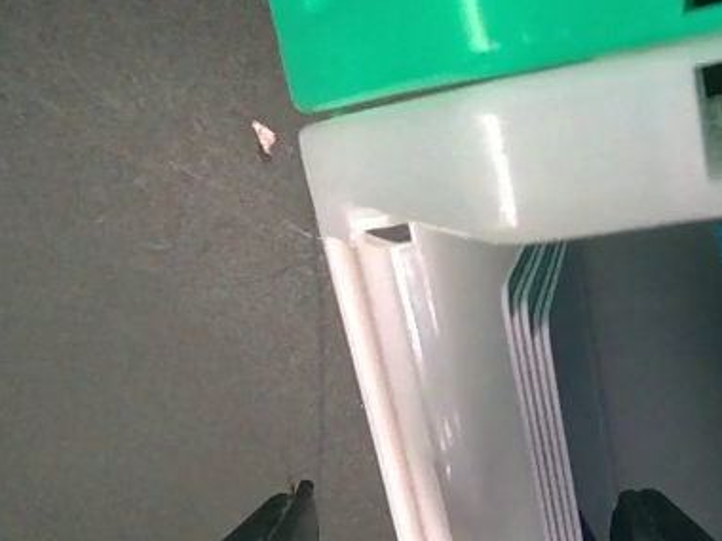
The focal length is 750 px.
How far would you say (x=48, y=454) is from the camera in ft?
0.658

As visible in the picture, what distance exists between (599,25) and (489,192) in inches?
0.52

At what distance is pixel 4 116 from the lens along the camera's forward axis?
175 mm

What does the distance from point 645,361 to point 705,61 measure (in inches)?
3.70

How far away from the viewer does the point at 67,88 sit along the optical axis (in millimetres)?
166

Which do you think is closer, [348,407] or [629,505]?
[629,505]

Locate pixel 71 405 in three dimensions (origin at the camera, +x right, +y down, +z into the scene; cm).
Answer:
(-7.1, 3.3, 19.2)

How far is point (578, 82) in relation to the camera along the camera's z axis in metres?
0.046

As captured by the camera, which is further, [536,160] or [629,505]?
[629,505]

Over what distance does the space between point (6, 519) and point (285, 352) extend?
111mm

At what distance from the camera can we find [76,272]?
17.9 centimetres

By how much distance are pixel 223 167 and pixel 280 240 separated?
1.9 centimetres

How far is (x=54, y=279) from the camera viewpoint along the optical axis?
0.183 meters

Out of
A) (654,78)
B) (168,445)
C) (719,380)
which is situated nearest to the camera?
(654,78)

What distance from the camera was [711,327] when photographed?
0.121 meters

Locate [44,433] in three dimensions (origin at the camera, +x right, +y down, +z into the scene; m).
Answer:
(-0.080, 0.042, 0.199)

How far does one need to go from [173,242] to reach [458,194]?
0.120 metres

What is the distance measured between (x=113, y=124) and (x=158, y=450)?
0.077 metres

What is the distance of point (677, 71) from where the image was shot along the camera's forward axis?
0.044 m

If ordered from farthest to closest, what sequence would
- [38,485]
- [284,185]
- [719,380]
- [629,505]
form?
1. [38,485]
2. [284,185]
3. [719,380]
4. [629,505]

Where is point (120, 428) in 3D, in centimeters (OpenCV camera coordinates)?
(-5.8, 3.8, 18.7)

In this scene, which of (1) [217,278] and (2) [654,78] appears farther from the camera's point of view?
(1) [217,278]

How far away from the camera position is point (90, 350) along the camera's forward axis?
0.184 m
